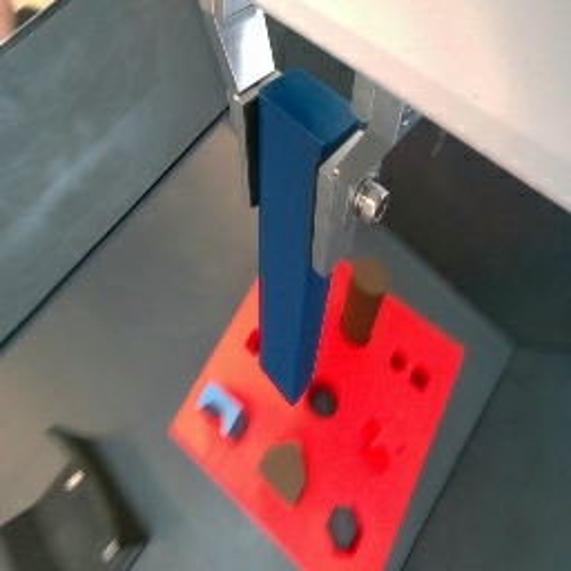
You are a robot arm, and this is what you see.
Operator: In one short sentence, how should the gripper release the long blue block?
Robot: Lower it until it is seated or supported, then open the jaws slowly.
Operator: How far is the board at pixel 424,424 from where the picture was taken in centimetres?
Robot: 35.3 centimeters.
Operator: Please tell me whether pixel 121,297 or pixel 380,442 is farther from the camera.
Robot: Pixel 121,297.
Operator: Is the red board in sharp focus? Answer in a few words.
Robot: No, it's somewhat blurry.
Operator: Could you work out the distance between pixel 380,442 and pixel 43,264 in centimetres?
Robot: 46.5 centimeters.
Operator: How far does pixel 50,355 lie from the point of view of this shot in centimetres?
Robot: 45.9 centimeters.
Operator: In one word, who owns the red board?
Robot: Unknown
